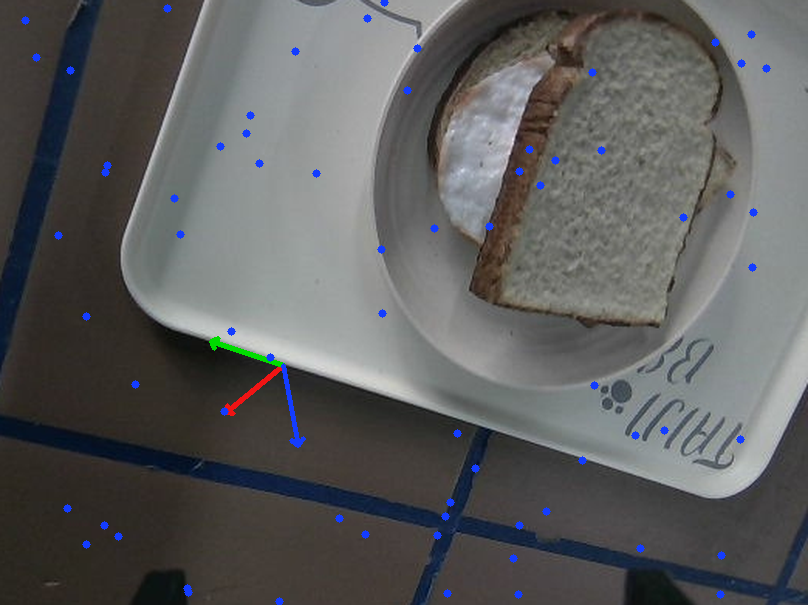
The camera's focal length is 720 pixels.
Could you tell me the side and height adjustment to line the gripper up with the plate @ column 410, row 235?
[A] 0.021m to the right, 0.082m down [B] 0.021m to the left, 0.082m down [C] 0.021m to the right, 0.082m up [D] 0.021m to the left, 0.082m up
C
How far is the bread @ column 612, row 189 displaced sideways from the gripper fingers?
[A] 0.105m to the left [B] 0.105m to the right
B
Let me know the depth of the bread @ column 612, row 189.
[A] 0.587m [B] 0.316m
B
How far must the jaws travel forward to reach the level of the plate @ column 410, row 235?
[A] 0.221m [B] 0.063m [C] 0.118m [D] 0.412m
A
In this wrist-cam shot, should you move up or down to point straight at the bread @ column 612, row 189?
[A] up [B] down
A
